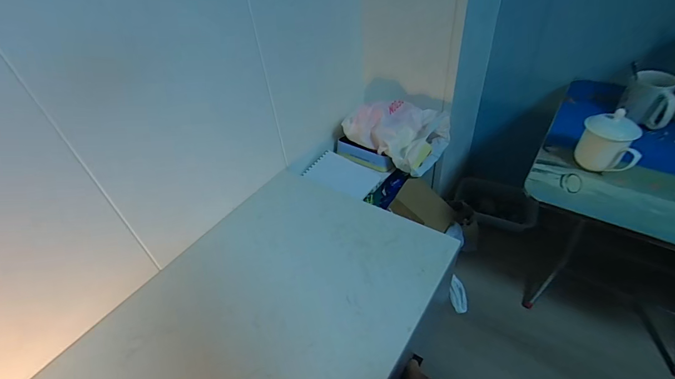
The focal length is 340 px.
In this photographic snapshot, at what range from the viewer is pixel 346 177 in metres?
1.027

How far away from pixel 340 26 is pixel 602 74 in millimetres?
715

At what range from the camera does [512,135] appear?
4.221 feet

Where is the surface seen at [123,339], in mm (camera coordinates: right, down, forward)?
(-385, 270, 613)

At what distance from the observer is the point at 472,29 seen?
1122 mm

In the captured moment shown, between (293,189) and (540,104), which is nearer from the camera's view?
(293,189)

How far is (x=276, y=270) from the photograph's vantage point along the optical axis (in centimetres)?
70.7

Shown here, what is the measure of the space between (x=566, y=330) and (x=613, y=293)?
7.17 inches

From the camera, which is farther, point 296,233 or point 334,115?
point 334,115

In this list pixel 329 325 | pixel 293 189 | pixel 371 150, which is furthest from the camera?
pixel 371 150

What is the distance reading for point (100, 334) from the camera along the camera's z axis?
0.623 m

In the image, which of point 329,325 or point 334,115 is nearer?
point 329,325

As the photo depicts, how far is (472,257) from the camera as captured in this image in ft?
4.161

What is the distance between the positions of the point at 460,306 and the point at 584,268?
470 millimetres

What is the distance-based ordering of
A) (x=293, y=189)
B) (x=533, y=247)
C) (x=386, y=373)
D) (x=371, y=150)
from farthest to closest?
1. (x=533, y=247)
2. (x=371, y=150)
3. (x=293, y=189)
4. (x=386, y=373)

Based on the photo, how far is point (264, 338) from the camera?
0.600 meters

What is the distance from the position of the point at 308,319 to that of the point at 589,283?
959 millimetres

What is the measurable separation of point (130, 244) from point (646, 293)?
1283mm

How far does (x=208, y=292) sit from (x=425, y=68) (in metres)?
0.809

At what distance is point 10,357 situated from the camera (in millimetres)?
551

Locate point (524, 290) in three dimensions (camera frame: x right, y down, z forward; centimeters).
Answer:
(63.5, 34.6, 116.4)

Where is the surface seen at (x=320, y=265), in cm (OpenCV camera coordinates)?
(-3.5, 15.9, 70.8)

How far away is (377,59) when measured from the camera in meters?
1.034
